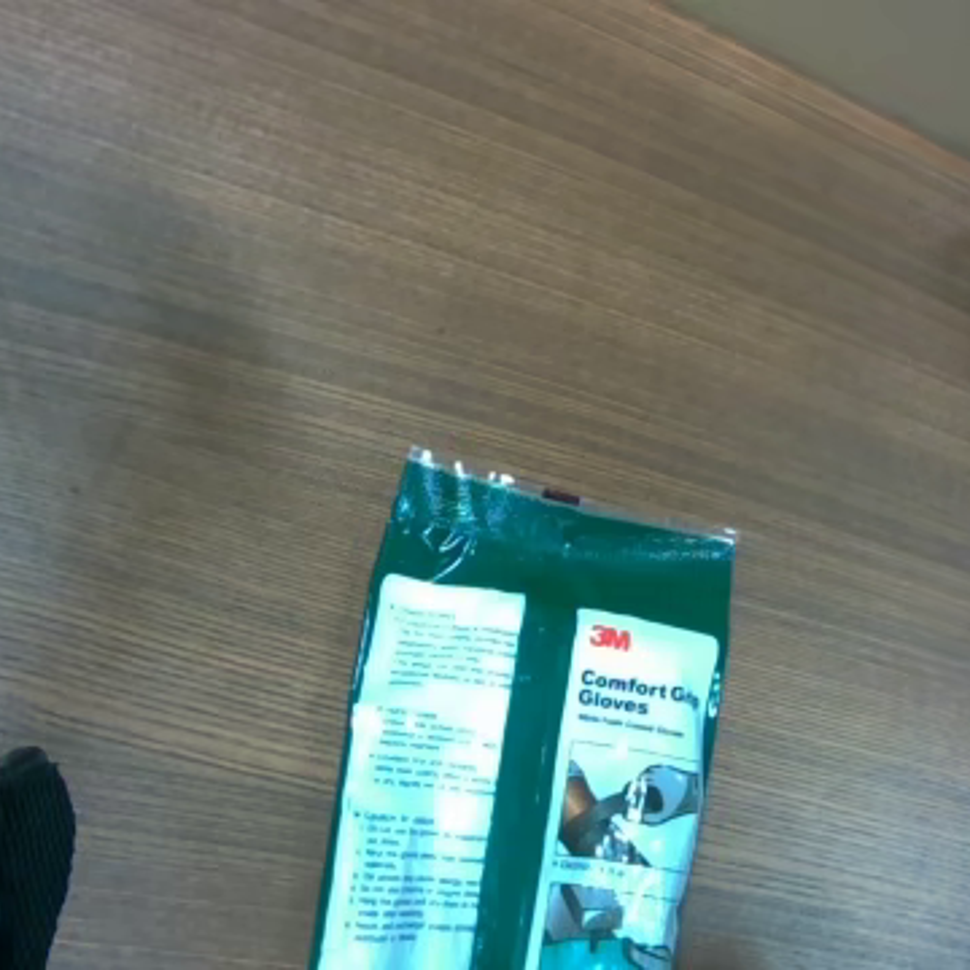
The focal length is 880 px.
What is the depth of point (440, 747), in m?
0.291
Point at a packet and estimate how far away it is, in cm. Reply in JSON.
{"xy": [548, 604], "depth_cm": 32.0}
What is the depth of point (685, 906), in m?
0.319
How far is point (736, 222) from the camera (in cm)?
40.9
